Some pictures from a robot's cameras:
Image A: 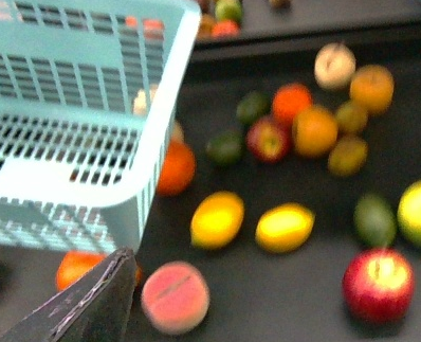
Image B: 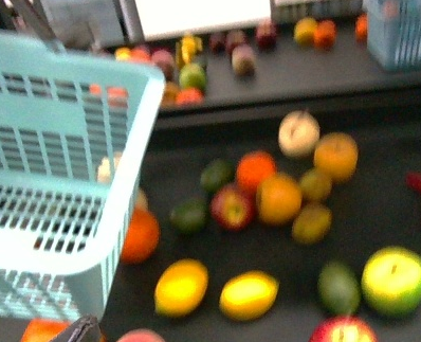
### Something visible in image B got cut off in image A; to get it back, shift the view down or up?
up

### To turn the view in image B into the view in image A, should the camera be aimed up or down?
down

